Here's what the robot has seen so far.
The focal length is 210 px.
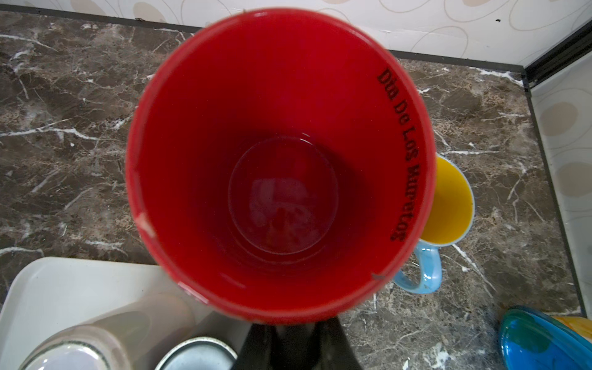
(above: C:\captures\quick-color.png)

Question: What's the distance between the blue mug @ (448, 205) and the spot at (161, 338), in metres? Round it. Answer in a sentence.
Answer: The spot at (161, 338) lies at a distance from the blue mug @ (448, 205) of about 0.31m.

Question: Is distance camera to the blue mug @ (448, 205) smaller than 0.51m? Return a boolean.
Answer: true

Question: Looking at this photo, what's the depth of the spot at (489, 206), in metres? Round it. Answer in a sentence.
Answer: The picture puts the spot at (489, 206) at a depth of 0.32m.

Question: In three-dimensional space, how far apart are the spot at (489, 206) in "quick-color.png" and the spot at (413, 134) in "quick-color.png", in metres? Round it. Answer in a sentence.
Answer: The spot at (489, 206) in "quick-color.png" and the spot at (413, 134) in "quick-color.png" sit about 0.35m from each other.

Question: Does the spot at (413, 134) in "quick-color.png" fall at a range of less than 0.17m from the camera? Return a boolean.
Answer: true

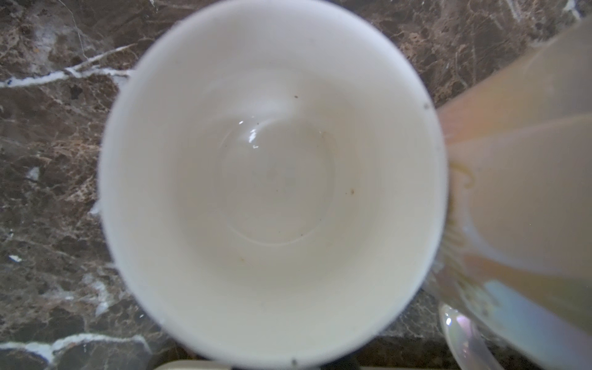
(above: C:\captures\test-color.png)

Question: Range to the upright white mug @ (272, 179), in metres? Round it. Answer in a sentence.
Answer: The distance between the lens and the upright white mug @ (272, 179) is 0.11m.

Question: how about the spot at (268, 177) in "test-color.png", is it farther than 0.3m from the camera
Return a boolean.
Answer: false

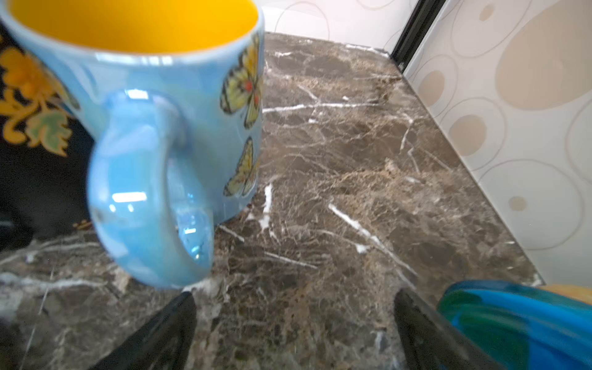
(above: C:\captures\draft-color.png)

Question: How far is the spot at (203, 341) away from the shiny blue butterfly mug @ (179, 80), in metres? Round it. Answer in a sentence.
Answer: The shiny blue butterfly mug @ (179, 80) lies at a distance from the spot at (203, 341) of about 0.13m.

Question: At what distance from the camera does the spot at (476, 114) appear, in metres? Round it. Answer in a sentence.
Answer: Looking through the camera, the spot at (476, 114) is about 0.30m away.

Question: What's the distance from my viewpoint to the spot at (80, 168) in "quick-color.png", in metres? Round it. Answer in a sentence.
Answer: Seen from the camera, the spot at (80, 168) in "quick-color.png" lies at a depth of 0.30m.

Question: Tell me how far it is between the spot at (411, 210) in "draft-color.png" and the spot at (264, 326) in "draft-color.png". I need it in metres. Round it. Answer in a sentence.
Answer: The Euclidean distance from the spot at (411, 210) in "draft-color.png" to the spot at (264, 326) in "draft-color.png" measures 0.16m.

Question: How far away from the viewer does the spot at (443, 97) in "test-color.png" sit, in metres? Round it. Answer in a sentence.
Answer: The spot at (443, 97) in "test-color.png" lies at roughly 0.15m from the camera.

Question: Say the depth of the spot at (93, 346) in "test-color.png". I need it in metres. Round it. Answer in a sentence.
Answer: The distance between the lens and the spot at (93, 346) in "test-color.png" is 0.13m.

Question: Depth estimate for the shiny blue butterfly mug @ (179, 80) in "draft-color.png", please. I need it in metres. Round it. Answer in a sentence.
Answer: From where the picture was taken, the shiny blue butterfly mug @ (179, 80) in "draft-color.png" is about 0.06m away.

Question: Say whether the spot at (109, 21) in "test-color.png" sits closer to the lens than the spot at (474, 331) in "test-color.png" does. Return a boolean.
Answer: false

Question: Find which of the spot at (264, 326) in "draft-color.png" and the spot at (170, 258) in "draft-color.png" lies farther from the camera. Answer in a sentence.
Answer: Given the spot at (264, 326) in "draft-color.png" and the spot at (170, 258) in "draft-color.png", the farther one from the lens is the spot at (264, 326) in "draft-color.png".

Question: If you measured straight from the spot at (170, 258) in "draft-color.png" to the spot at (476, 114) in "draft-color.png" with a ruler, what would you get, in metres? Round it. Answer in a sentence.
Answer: A string stretched from the spot at (170, 258) in "draft-color.png" to the spot at (476, 114) in "draft-color.png" would measure 0.40m.

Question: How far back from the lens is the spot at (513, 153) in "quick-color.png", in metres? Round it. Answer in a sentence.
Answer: From where the picture was taken, the spot at (513, 153) in "quick-color.png" is about 0.34m away.

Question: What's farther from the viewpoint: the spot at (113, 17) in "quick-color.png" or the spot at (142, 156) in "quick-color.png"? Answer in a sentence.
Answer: Between the spot at (113, 17) in "quick-color.png" and the spot at (142, 156) in "quick-color.png", the object deeper in the scene is the spot at (113, 17) in "quick-color.png".

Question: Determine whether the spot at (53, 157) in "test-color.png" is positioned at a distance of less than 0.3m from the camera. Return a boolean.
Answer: true

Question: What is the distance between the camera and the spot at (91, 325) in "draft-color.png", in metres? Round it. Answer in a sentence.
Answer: From the lens, the spot at (91, 325) in "draft-color.png" is about 0.11m away.

